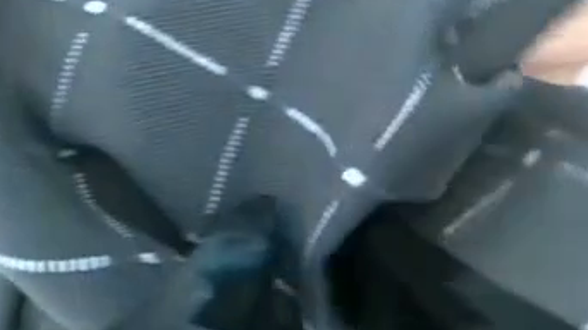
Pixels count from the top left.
[request] So is the surface at column 298, row 86 further from the camera than 200 mm, would you say? (yes/no)
[reply] no
[request] What's the distance to the surface at column 300, row 35 from the camera position in mm?
[reply] 98
[request] Checking: how far is the surface at column 222, row 181 from my camera right now in mm?
[reply] 98
